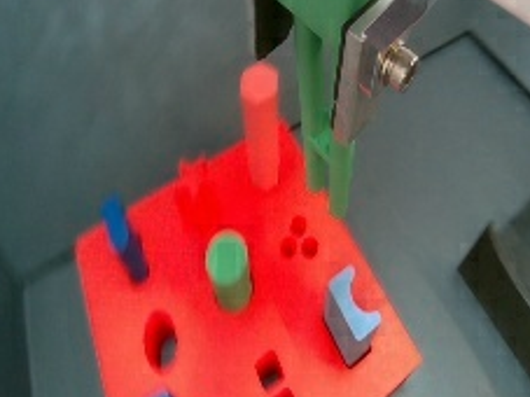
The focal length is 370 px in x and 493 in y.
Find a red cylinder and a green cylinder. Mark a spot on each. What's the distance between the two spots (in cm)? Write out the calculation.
Red cylinder: at (262, 122), depth ≈ 31.1 cm
Green cylinder: at (229, 272), depth ≈ 28.1 cm
Offset in the image plane ≈ 9.1 cm
Depth offset = 31.1 − 28.1 = 3.0 cm
Straight-line distance = √(offset in the image plane² + depth offset²) = √(9.1² + 3.0²) = 9.6 cm
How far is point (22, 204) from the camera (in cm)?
37.0
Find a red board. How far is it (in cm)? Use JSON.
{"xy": [229, 353], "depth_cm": 30.1}
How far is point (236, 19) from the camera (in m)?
0.428
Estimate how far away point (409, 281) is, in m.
0.381
